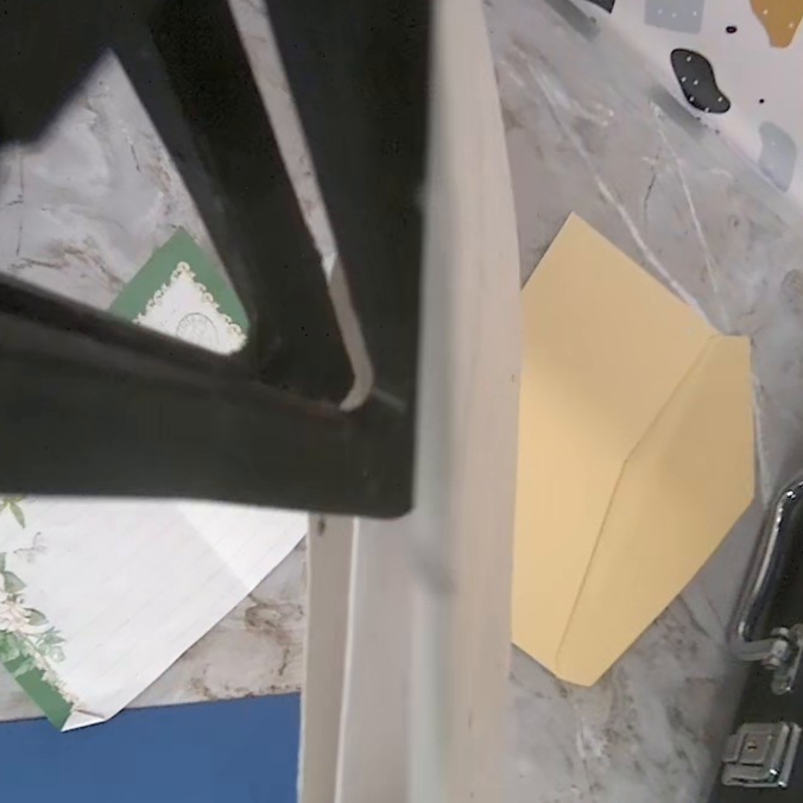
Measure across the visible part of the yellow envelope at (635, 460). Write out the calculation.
True size ≈ 20.6 cm
Endpoints: (629, 647), (642, 268)
Size in the image = √((642 - 629)² + (647 - 268)²) = 379 px
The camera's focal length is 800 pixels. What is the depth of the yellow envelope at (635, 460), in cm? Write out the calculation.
Distance = focal length · true size / size in the image = 800 · 20.6 / 379 = 43.5 cm
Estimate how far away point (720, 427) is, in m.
0.420
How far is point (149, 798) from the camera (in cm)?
31.5
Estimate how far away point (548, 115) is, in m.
0.471
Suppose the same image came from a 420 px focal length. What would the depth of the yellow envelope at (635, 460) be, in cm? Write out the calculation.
Distance = focal length · true size / size in the image = 420 · 20.6 / 379 = 22.8 cm
